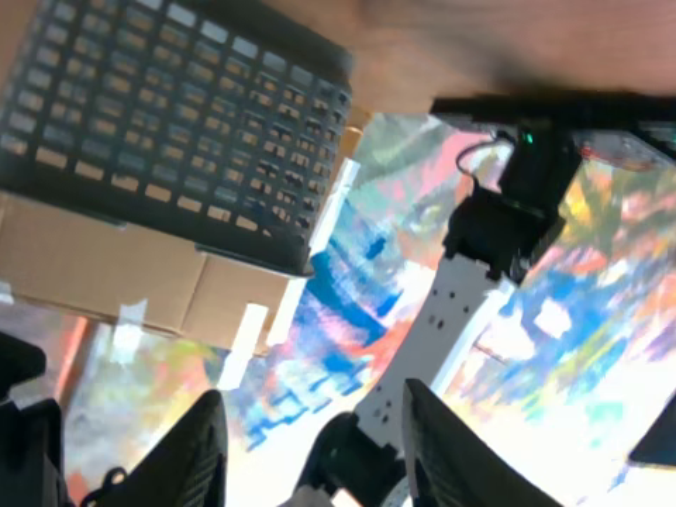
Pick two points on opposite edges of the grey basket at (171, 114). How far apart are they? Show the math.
True span ≈ 35.0 cm
Edges: (16, 62), (334, 157)
Span in pixels = √((334 - 16)² + (157 - 62)²) = 332 px
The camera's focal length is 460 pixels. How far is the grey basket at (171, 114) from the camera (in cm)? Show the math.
Depth = focal length × true span / span in pixels = 460 × 35.0 / 332 = 48.5 cm
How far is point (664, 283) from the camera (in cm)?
141.7
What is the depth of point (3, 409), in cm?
24.6
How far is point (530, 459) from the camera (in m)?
1.476
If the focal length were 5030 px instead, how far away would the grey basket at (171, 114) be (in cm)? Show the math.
Depth = focal length × true span / span in pixels = 5030 × 35.0 / 332 = 530.3 cm
